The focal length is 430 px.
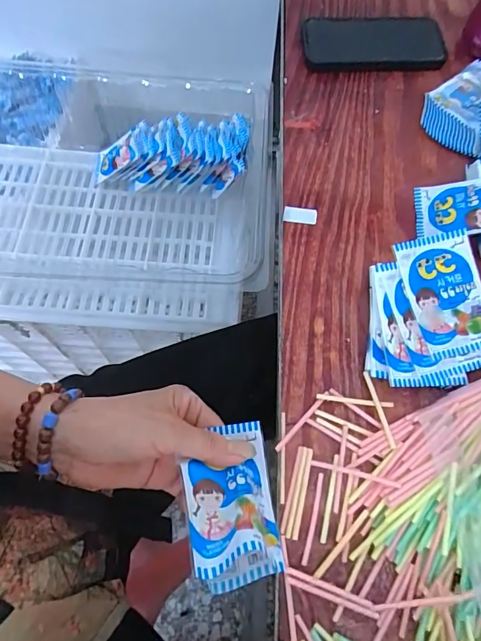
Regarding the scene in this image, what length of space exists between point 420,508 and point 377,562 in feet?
0.157

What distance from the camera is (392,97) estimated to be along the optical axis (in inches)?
18.87

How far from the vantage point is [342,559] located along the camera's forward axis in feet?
1.010

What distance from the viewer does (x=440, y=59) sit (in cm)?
49.7

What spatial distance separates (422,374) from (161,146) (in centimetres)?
50.2

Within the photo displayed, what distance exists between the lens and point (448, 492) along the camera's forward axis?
306 mm

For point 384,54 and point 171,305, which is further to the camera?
point 171,305

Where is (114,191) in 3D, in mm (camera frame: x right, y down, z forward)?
(-208, -214, 700)

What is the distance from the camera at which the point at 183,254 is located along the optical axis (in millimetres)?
665

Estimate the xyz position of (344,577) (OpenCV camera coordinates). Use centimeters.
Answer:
(7.2, 17.8, 30.7)

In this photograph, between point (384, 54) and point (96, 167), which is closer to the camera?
point (384, 54)

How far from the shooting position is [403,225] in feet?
1.385

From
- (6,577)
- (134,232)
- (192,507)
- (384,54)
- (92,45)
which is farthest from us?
(92,45)

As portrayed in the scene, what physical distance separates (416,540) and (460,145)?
0.382 m

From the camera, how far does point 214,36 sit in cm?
102.4

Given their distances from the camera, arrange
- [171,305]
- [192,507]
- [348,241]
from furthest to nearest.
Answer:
[171,305], [348,241], [192,507]

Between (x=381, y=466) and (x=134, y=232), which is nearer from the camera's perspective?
(x=381, y=466)

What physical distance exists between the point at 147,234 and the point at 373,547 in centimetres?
52.2

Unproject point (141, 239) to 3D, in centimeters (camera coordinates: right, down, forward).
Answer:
(-15.4, -12.7, 66.4)

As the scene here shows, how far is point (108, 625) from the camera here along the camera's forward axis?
36.4 cm

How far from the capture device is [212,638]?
807 mm

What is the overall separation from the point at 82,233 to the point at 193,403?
46.1 cm

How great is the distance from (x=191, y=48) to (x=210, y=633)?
1.305 m
